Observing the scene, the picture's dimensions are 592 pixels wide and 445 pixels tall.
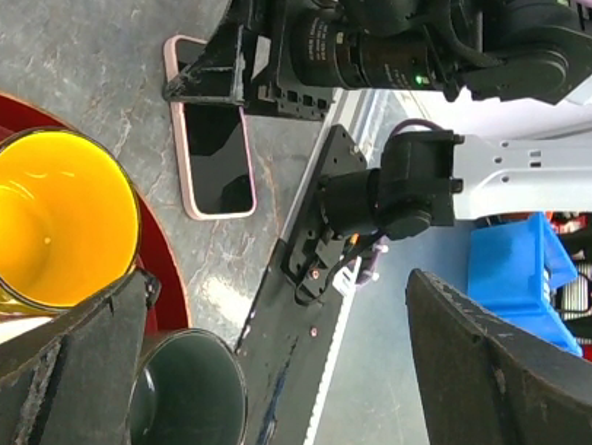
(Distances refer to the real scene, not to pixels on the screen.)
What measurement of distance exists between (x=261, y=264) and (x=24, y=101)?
0.243 meters

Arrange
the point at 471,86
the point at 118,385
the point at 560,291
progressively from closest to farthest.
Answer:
the point at 118,385 < the point at 471,86 < the point at 560,291

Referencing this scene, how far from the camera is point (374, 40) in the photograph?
14.29 inches

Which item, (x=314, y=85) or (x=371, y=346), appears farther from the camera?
(x=371, y=346)

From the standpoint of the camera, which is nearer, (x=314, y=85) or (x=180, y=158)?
(x=314, y=85)

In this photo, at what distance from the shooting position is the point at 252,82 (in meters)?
0.410

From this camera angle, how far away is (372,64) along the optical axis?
37.1cm

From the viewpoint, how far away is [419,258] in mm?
766

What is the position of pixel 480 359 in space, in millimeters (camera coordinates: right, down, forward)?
(31, 23, 96)

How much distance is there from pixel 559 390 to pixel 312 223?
49.3 centimetres

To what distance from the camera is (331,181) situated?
0.576m

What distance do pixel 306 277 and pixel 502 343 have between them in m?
0.450

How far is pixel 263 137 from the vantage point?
1.779 feet

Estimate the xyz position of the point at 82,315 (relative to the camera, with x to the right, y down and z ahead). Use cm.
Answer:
(-4.1, 1.8, 10.9)

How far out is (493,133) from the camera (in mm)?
862

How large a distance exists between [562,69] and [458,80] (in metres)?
0.059

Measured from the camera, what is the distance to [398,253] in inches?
28.51

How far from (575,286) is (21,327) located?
13.914ft

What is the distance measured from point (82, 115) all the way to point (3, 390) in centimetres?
34.2

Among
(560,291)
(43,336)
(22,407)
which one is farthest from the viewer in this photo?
(560,291)

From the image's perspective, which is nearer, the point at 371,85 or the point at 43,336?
the point at 43,336

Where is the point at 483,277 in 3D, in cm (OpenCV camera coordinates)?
(27.9, 8.2, 86.0)

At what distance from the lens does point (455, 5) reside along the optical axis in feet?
1.031
